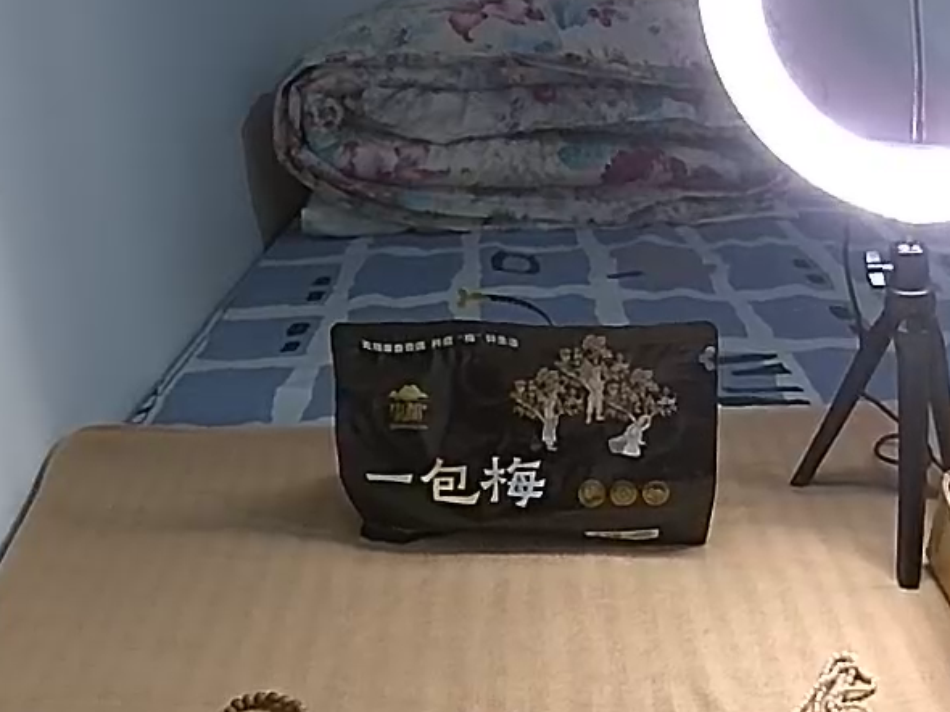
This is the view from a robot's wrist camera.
Depth of the black printed bag at x=469, y=426 from the viewer in cm? Digits only. -> 61.2
What's the camera's distance to the tripod at x=925, y=411 in cm? Digits only. -> 56.4
Tell me the actual length of the black printed bag at x=469, y=426. [cm] Digits only. -> 23.6
Can I get the width of the black printed bag at x=469, y=426 in cm? Digits only. -> 13.1
